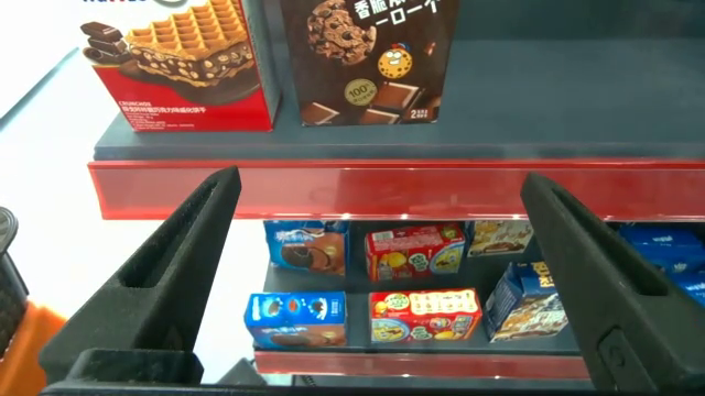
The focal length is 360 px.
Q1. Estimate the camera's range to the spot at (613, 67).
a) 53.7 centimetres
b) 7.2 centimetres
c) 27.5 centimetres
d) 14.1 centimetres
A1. c) 27.5 centimetres

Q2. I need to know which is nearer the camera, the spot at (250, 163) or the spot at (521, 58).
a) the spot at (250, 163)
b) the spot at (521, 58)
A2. a) the spot at (250, 163)

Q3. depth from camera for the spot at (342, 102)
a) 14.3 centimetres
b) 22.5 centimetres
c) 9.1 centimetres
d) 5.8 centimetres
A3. b) 22.5 centimetres

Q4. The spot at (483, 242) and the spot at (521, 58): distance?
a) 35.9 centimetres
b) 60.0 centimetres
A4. a) 35.9 centimetres

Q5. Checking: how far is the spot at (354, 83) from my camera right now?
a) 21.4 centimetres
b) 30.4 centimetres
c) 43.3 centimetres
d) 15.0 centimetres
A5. a) 21.4 centimetres

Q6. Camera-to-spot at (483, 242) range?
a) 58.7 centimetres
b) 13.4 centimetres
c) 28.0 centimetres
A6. a) 58.7 centimetres

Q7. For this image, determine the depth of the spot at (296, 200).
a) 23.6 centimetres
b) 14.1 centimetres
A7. a) 23.6 centimetres

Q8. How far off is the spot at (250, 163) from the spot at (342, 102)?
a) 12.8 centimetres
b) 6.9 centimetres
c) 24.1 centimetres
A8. b) 6.9 centimetres

